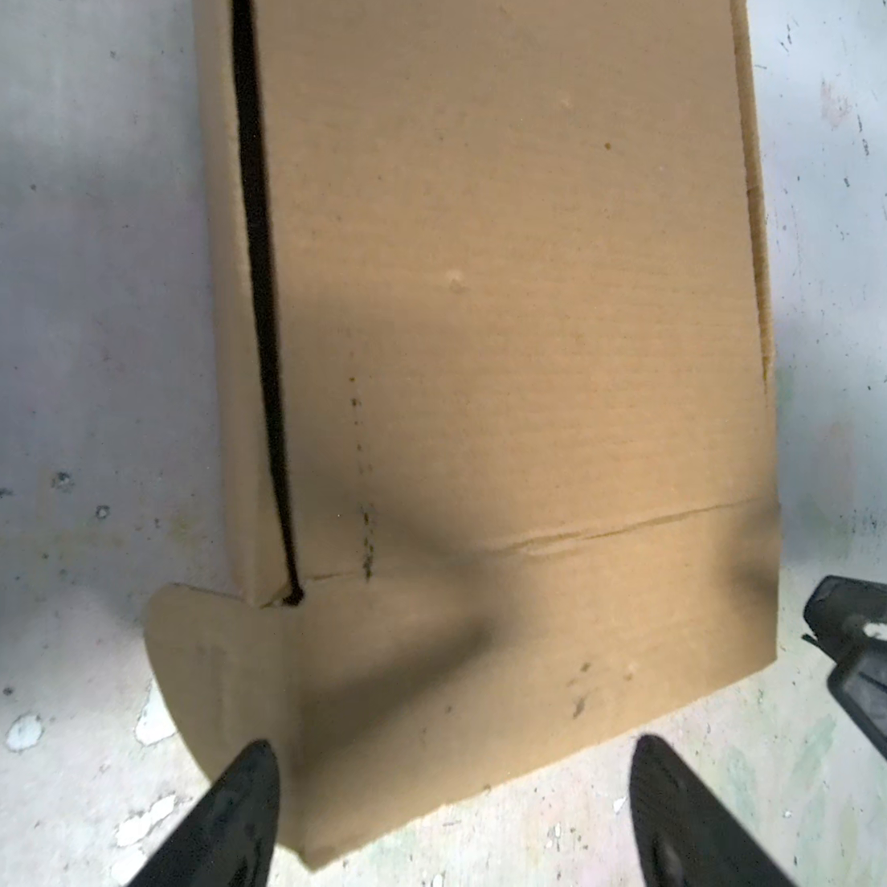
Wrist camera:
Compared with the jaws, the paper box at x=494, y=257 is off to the right.
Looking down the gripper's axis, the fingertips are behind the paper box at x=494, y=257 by 0.064 meters.
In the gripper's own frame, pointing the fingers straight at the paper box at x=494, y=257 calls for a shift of 0.011 meters right and 0.069 meters up.
